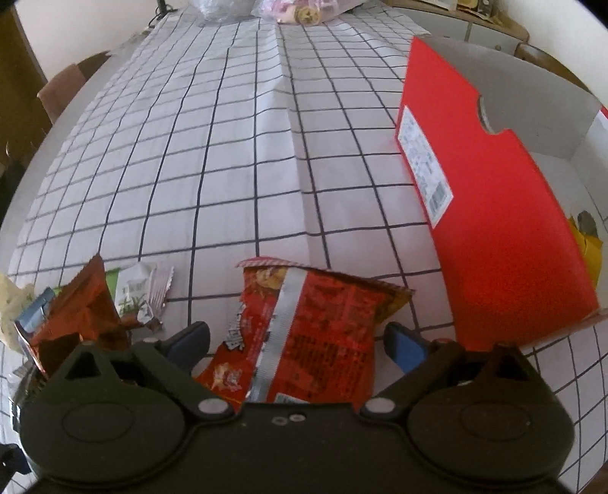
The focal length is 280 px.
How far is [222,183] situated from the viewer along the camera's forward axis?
0.216m

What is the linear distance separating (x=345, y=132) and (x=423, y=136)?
8.8 centimetres

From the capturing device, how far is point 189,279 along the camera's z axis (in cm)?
17.9

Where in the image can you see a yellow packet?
(588, 250)

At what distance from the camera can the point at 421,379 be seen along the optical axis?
0.213ft

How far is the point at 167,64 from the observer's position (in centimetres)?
36.6

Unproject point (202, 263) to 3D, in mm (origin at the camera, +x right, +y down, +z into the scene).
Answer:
(-66, 3, 184)

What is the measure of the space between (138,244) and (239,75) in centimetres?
25.9

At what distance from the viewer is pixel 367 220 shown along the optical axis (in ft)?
0.634

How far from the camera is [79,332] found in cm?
10.4

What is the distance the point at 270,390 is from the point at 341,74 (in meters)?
0.347

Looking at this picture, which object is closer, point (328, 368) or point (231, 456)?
point (231, 456)

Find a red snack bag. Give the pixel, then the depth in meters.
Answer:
[307,330], 0.129 meters

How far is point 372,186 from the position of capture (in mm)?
208

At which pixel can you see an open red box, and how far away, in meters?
[505, 236], 0.104 meters

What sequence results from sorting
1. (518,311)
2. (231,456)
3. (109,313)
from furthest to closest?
(109,313) → (518,311) → (231,456)

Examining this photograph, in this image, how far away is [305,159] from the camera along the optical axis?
0.225 m

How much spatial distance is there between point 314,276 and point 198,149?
7.15 inches

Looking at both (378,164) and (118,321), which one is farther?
(378,164)

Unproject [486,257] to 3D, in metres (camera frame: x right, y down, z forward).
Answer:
(0.095, -0.001, 0.121)
